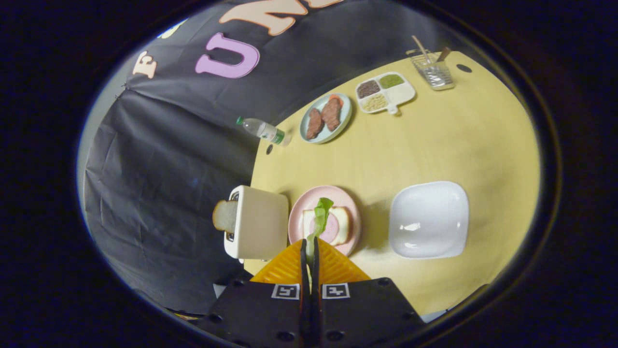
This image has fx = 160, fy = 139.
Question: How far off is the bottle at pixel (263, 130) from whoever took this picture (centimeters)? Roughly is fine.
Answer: Roughly 52 cm.

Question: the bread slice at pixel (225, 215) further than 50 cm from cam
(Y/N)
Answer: N.

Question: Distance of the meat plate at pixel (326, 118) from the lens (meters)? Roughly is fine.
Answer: Roughly 0.46 m.

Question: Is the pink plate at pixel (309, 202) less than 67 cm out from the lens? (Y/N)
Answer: Y.

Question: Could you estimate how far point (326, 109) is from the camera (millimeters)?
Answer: Roughly 467 mm.

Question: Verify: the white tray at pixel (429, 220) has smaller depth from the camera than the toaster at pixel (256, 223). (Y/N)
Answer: Y.

